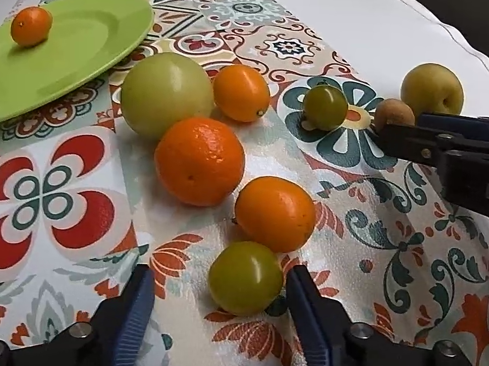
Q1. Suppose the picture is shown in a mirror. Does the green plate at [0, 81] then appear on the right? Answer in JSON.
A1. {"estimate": "yes"}

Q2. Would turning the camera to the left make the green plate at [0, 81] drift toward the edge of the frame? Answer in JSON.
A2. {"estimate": "no"}

